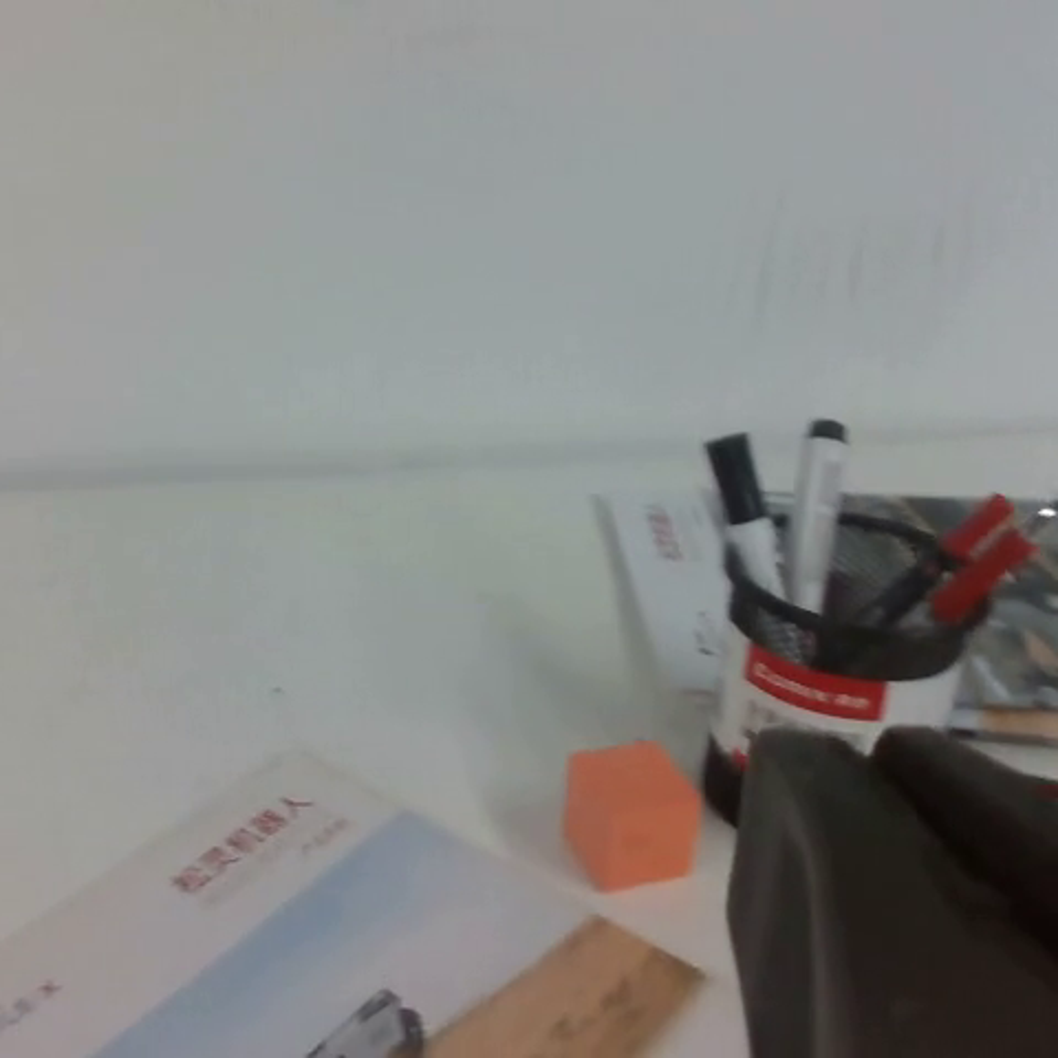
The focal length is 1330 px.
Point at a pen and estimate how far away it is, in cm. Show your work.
Pixel: (825, 446)
Endpoints: (799, 605), (829, 422)
Apparent span = √((829 − 799)² + (605 − 422)²) = 185 px
Actual span ≈ 6.7 cm
Distance = focal length × actual span / apparent span = 1330 × 6.7 / 185 = 48.2 cm
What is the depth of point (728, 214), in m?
0.719
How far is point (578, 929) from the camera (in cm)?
48.2
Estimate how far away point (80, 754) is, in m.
0.579
